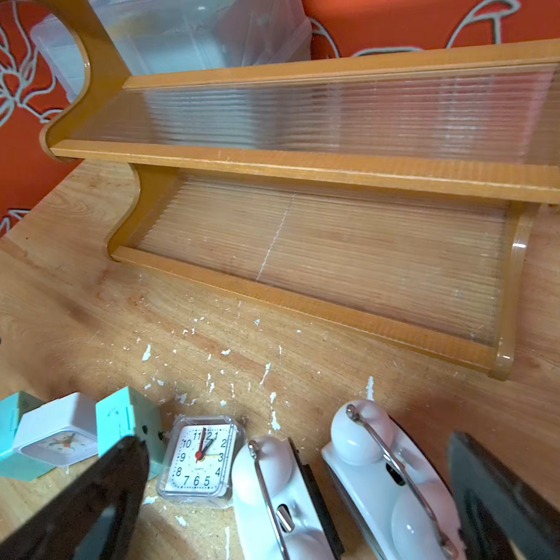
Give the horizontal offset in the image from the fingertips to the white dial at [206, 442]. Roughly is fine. 0.08 metres left
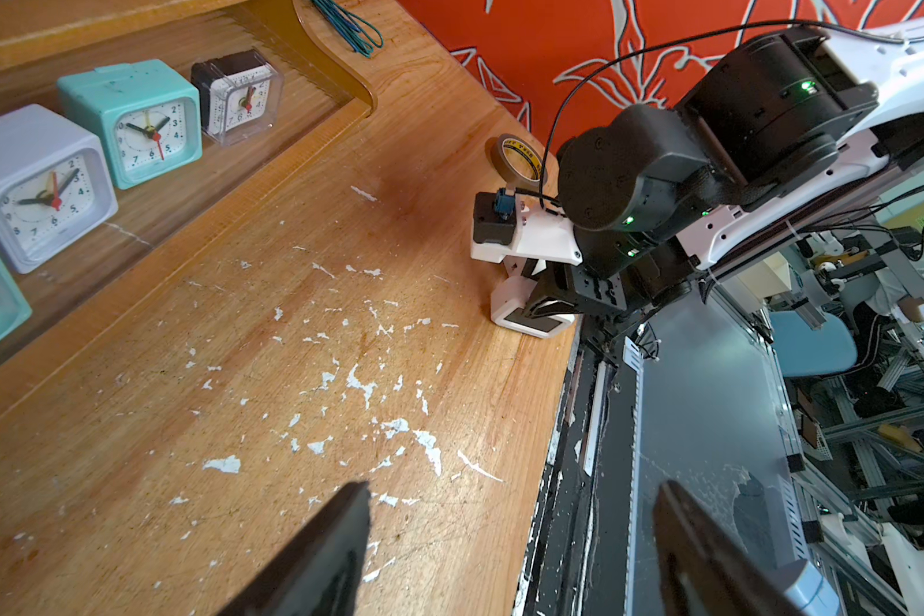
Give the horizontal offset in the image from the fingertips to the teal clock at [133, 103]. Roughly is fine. 0.22 metres left
